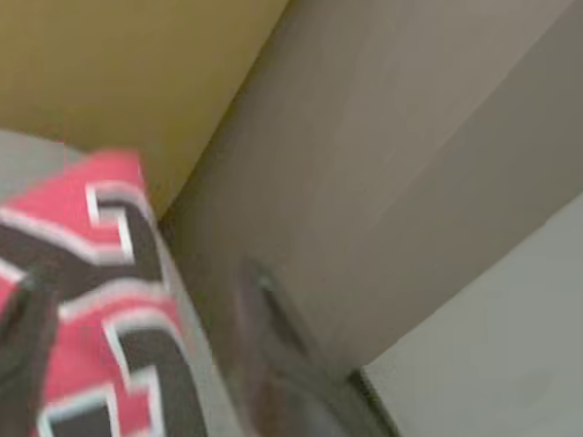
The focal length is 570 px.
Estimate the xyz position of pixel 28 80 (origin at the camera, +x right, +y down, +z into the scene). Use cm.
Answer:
(-19.7, -10.7, 40.5)

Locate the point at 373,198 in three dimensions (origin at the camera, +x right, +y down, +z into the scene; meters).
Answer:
(0.061, -0.015, 0.478)

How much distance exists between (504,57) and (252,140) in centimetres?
22.7

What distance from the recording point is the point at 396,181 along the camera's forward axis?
1.521 feet

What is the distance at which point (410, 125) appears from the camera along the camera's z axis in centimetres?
44.4

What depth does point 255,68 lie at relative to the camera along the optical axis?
546 mm

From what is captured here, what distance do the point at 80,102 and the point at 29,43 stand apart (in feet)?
0.214

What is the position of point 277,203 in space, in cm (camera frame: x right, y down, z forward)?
(-1.4, -1.4, 54.6)

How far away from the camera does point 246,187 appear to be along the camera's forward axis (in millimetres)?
571

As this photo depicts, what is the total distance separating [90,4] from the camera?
0.385m

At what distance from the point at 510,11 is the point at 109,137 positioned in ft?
0.993

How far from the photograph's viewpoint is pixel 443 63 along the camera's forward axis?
423mm

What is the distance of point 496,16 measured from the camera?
40.2 cm

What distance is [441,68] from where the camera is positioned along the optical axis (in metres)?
0.425

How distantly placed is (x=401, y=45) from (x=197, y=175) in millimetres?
260

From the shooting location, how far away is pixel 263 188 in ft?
1.827

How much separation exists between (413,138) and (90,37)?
245 mm
